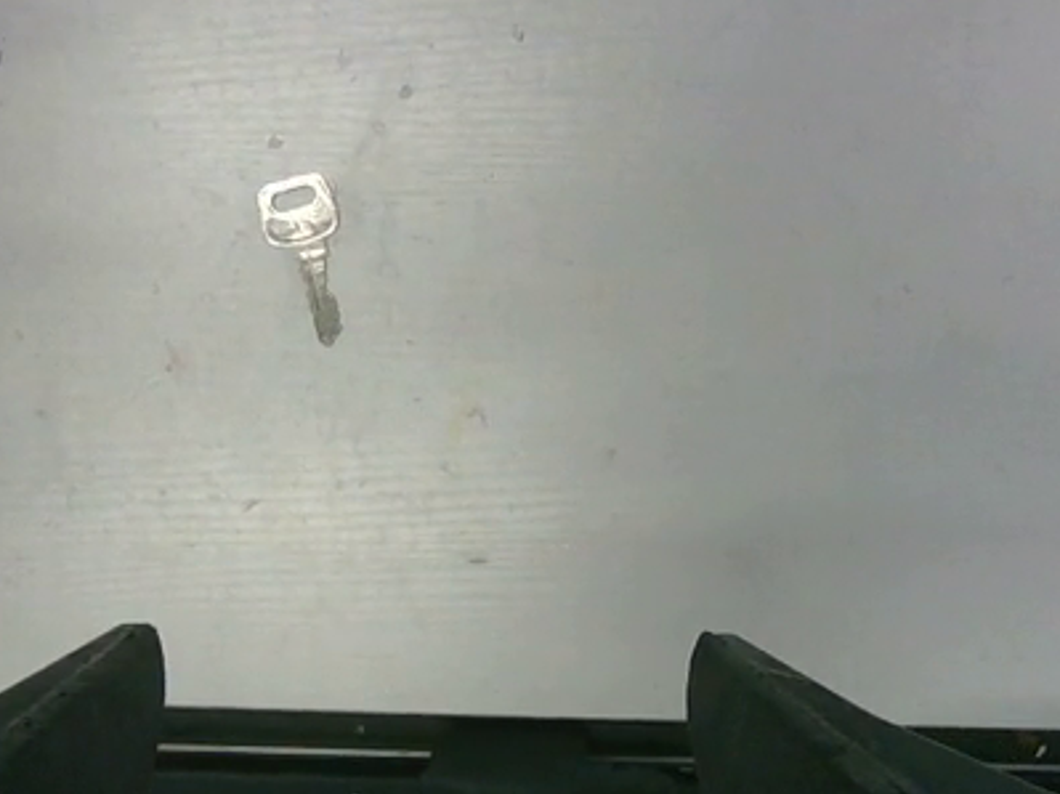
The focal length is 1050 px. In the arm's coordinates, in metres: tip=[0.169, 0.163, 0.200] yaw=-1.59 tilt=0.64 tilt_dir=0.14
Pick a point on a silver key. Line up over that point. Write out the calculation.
Silver key: at (298, 205)
Going straight down, the gripper lands at: (504, 436)
Gap right in the picture ~ -0.066 m
Gap up in the picture ~ 0.073 m
Picture right, in the arm's axes = (cos(yaw), sin(yaw)) = (cos(-1.59), sin(-1.59)) = (-0.019, -1.000)
Picture up, in the arm's axes = (-sin(yaw), cos(yaw)) = (1.000, -0.019)
Move = gap right * picture right + gap up * picture up = -0.066 * (-0.019, -1.000) + 0.073 * (1.000, -0.019) = (0.074, 0.065) m
New position = tip + move = (0.169, 0.163) + (0.074, 0.065) = (0.243, 0.228) m
Distance to move = sqrt(0.074**2 + 0.065**2) = 0.098 m
Lined up before the move (within 0.02 m)? 0.098 >= 0.02, so no
